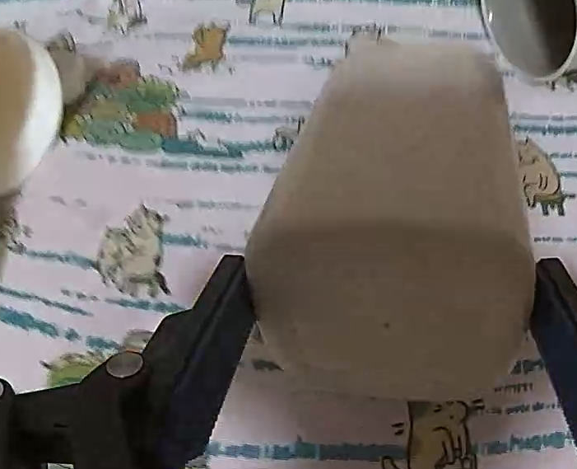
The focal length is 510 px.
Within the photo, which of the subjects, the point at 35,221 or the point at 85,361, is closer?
the point at 85,361

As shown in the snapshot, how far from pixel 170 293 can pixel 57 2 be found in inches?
9.54

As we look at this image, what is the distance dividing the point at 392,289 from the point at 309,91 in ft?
0.55

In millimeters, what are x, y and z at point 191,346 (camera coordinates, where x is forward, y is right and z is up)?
(89, -18, -20)

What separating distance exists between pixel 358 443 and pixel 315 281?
0.09 m

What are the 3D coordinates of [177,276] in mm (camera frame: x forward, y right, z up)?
(201, -45, -18)

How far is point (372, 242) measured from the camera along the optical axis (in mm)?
101

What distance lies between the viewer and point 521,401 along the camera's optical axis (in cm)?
16.2

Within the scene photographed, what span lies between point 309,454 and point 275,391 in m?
0.03

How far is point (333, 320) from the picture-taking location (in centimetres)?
11.4

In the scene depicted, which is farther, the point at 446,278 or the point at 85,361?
the point at 85,361

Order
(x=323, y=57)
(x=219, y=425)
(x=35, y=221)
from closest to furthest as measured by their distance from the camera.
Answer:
1. (x=219, y=425)
2. (x=35, y=221)
3. (x=323, y=57)

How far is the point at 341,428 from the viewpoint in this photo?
0.17 metres

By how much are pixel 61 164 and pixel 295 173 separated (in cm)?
16.4

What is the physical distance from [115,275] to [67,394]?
0.416ft

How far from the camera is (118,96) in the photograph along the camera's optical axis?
0.841ft

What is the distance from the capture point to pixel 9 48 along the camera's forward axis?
20.3cm

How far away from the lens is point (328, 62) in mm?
260

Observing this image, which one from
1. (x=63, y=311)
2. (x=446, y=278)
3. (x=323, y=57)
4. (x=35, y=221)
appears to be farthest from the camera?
(x=323, y=57)

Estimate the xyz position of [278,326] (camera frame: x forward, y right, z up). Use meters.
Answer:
(0.120, -0.003, -0.022)

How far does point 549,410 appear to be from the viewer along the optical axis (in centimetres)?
15.9

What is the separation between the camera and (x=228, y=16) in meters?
0.29

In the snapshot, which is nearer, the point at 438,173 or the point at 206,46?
the point at 438,173
